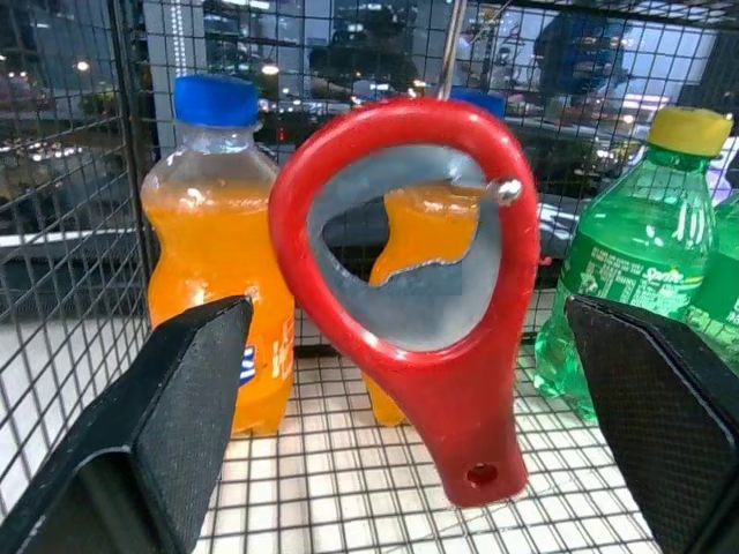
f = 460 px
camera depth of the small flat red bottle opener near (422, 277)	8.9 cm
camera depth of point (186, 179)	16.7 cm
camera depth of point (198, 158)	17.1 cm
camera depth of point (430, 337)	8.6 cm
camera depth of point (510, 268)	8.0 cm
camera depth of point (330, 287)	8.3 cm
